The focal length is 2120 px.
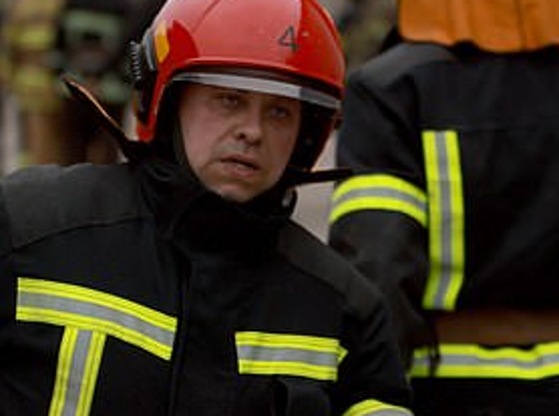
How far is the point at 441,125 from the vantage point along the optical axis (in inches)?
158

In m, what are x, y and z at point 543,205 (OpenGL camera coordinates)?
(0.50, 0.00, -4.00)

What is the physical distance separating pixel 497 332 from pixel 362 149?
431 mm

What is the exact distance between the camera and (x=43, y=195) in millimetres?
3199

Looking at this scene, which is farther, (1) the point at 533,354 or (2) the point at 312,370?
(1) the point at 533,354

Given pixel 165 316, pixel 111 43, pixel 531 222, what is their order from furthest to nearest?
pixel 111 43 > pixel 531 222 > pixel 165 316

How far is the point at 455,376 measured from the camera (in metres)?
4.03

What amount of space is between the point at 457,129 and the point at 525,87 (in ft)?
0.53

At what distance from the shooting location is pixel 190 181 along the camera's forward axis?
3157mm

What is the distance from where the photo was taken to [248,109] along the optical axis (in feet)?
10.5

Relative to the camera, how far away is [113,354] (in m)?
3.11

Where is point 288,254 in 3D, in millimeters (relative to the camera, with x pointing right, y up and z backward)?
(14, -71, -3251)

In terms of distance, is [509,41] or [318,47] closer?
[318,47]

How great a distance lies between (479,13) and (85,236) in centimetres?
124

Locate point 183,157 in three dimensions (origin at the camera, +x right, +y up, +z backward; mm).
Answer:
(-145, 77, -3234)

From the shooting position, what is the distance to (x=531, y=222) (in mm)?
3998

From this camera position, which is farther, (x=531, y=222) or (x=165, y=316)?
(x=531, y=222)

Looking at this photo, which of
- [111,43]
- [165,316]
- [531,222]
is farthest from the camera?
[111,43]

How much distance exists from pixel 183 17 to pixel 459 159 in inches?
35.9

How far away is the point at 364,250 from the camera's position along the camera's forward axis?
12.9 feet

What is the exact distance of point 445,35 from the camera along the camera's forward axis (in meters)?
4.10

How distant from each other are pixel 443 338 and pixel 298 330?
91 centimetres

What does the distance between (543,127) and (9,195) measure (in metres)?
1.25
